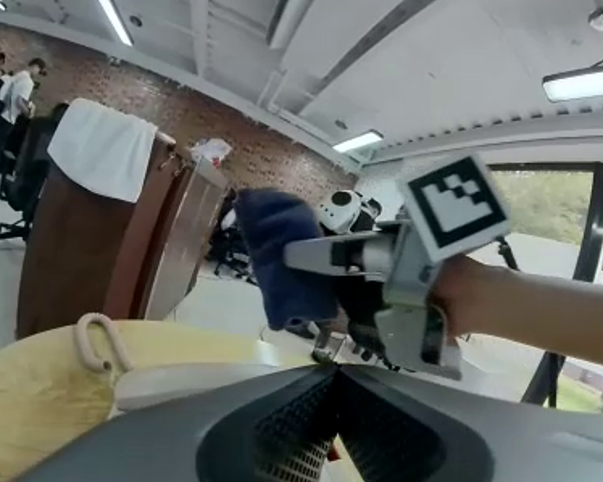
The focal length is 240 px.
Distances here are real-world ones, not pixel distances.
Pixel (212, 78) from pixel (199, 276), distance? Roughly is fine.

325 cm

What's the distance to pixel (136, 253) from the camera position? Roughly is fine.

81 cm

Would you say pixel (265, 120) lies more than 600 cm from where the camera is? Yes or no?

no

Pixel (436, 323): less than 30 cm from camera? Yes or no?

yes

